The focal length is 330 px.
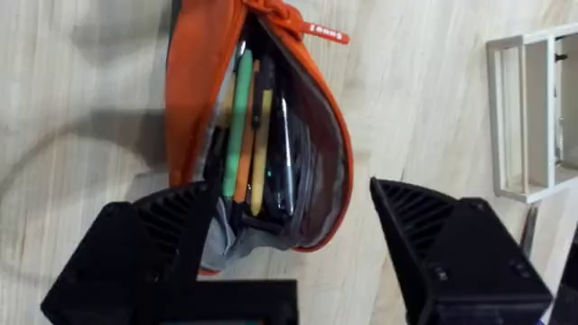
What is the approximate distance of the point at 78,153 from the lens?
25.9 centimetres

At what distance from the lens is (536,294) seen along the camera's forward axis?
3.96 inches

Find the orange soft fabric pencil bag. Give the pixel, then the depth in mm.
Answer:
(195, 99), 214 mm

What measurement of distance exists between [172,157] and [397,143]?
0.231 metres

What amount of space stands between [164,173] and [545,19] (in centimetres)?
45.6

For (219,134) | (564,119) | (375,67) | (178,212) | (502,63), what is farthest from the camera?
(564,119)

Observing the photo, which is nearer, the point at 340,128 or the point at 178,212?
the point at 178,212

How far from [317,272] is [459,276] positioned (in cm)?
25.6

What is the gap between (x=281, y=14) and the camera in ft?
0.633

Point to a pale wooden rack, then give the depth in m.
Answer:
(534,107), 0.367 m

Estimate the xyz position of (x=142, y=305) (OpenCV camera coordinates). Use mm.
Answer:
(-45, 44, 99)

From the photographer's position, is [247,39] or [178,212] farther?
[247,39]

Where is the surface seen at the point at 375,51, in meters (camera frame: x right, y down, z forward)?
(0.081, -0.104, 0.325)

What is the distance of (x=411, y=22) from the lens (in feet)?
1.089

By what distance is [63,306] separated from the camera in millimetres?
100

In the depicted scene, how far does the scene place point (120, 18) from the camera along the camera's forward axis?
0.252 meters

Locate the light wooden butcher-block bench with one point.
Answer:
(81, 135)

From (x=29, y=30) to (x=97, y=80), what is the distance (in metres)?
0.052

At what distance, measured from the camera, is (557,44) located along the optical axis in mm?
384

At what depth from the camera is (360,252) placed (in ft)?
1.186
